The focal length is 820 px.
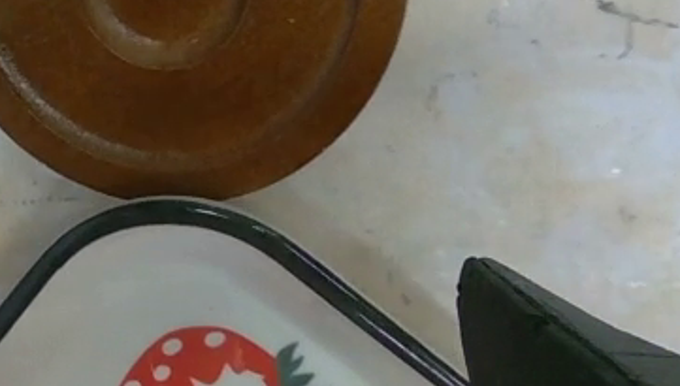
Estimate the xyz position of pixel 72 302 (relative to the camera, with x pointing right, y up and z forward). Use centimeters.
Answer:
(-7.4, -3.0, 21.7)

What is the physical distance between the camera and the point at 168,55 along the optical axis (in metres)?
0.187

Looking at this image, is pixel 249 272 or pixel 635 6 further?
pixel 249 272

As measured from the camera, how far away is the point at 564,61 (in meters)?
0.192

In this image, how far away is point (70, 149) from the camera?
0.190m

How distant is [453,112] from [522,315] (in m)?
0.081

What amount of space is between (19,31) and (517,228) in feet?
0.422

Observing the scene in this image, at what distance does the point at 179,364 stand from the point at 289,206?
57 millimetres

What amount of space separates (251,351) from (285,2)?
0.095 metres

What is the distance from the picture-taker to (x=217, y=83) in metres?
0.187

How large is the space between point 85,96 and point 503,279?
10.6cm

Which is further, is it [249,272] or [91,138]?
[249,272]

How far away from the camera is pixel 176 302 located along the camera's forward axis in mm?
216

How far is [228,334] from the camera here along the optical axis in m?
0.219

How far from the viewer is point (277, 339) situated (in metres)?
0.220

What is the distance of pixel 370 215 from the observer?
20.7 centimetres

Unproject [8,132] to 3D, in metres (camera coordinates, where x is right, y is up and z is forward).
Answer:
(-0.080, 0.015, 0.188)

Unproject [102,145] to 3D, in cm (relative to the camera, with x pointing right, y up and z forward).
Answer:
(-5.8, 1.1, 19.2)

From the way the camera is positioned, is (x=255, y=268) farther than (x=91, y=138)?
Yes

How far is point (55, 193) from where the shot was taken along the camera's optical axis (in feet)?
0.675

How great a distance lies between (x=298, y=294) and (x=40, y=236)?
7.1 centimetres
